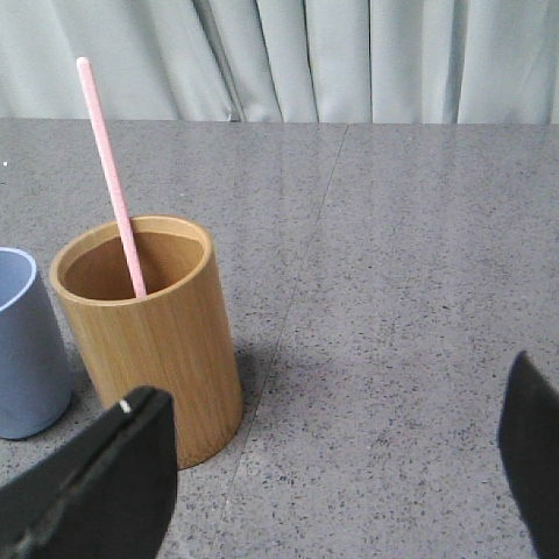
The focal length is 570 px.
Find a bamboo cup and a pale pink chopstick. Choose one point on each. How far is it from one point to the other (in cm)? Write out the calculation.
Bamboo cup: pixel (164, 340), depth ≈ 28.6 cm
Pale pink chopstick: pixel (84, 64), depth ≈ 31.1 cm
Offset across the image ≈ 15.4 cm
Depth offset = 31.1 − 28.6 = 2.5 cm
Total distance = √(offset across the image² + depth offset²) = √(15.4² + 2.5²) = 15.6 cm
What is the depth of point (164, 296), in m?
0.27
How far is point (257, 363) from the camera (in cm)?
41.1
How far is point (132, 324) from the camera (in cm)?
27.5
